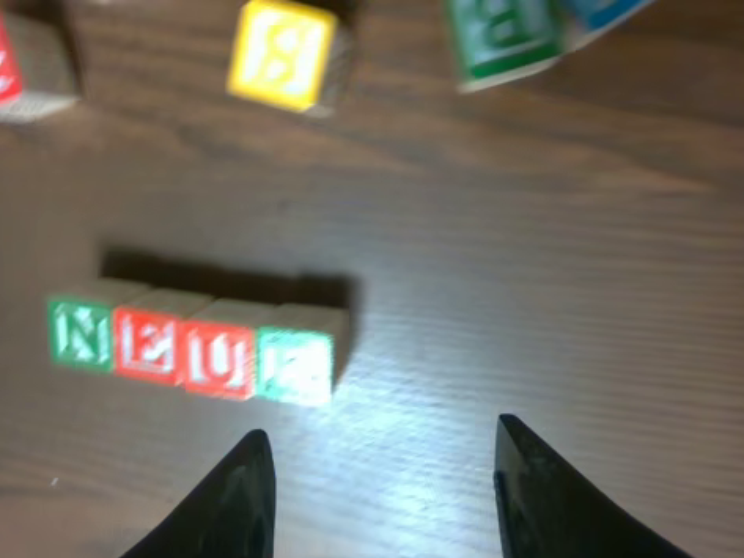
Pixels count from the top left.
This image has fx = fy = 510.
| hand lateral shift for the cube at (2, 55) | Left: 0.14m. |
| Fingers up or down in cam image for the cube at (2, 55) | Up. |
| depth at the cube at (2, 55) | 0.19m. |
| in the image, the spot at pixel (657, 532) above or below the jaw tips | Below. |
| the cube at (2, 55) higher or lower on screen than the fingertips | Higher. |
